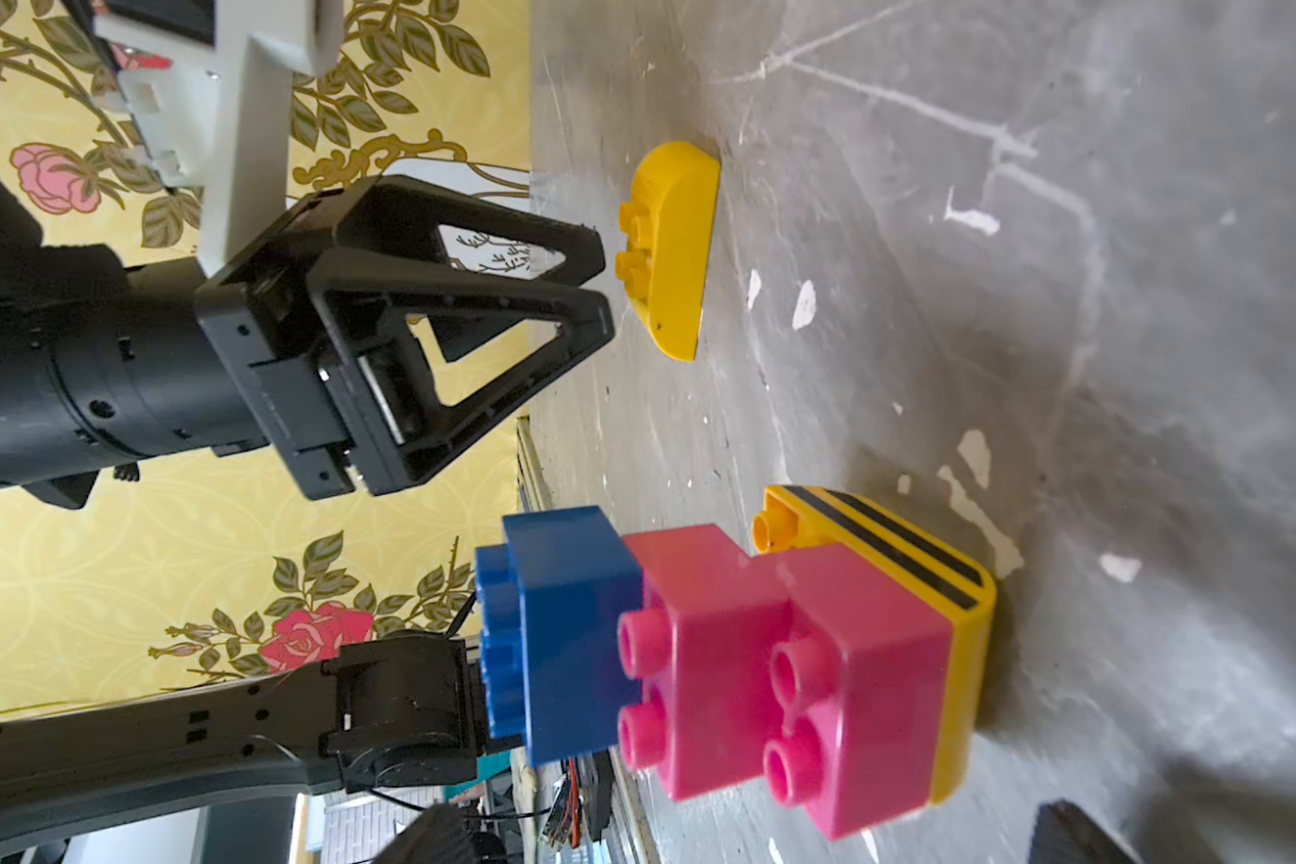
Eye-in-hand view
> How wide is the separate yellow lego brick at x=667, y=221 from the gripper's point of view? No need to be exact.
3 centimeters
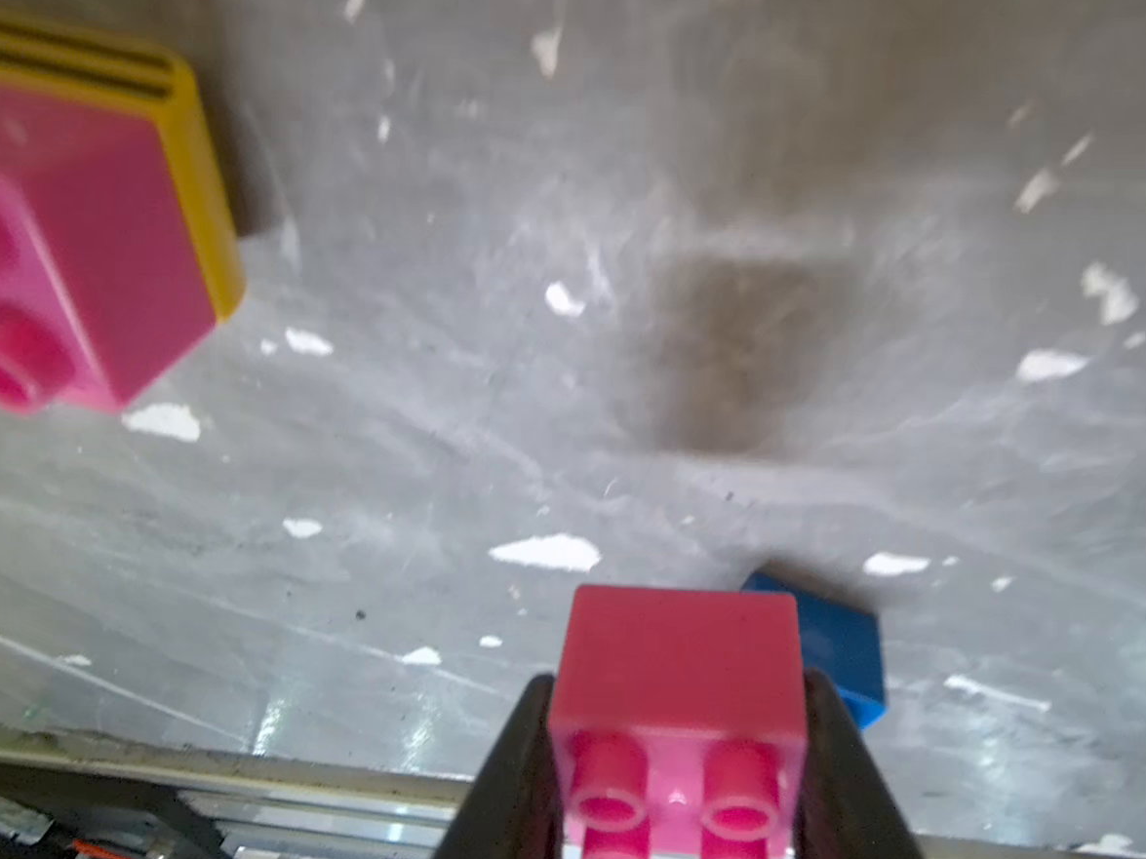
> How wide is the pink square brick at x=675, y=715 from the gripper's point of view? No need to be exact.
3 centimeters
